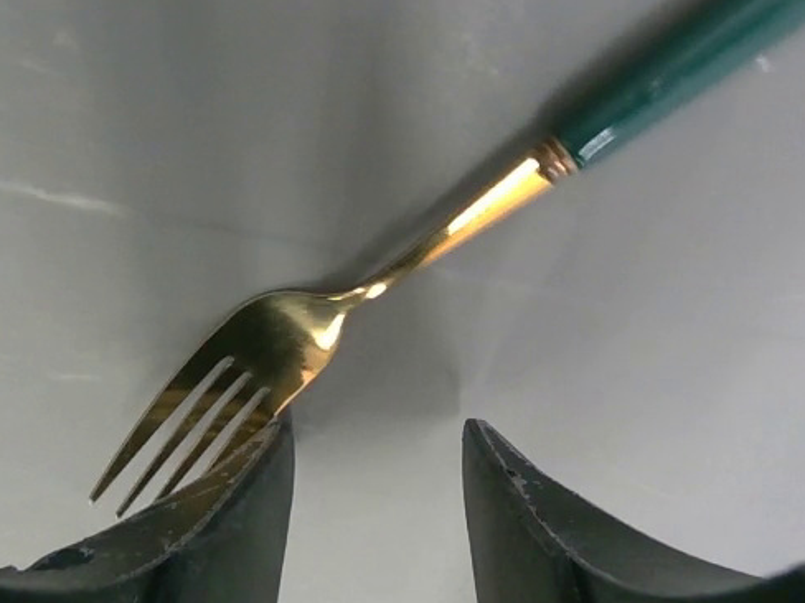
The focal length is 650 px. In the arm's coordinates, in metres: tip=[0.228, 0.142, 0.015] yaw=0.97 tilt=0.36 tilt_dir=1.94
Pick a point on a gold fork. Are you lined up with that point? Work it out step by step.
Gold fork: at (220, 379)
Going straight down, the gripper lands at: (371, 415)
Error right in the picture ≈ -0.033 m
Error up in the picture ≈ 0.016 m
Picture right, in the arm's axes = (cos(yaw), sin(yaw)) = (cos(0.97), sin(0.97)) = (0.565, 0.825)
Picture up, in the arm's axes = (-sin(yaw), cos(yaw)) = (-0.825, 0.565)
Move = error right · picture right + error up · picture up = -0.033 · (0.565, 0.825) + 0.016 · (-0.825, 0.565) = (-0.032, -0.018) m
Target = tip + move = (0.228, 0.142) + (-0.032, -0.018) = (0.196, 0.124) m
Length of the move = √((-0.032)² + (-0.018)²) = 0.037 m
Lined up (within 0.02 m)? 0.037 ≥ 0.02, so no
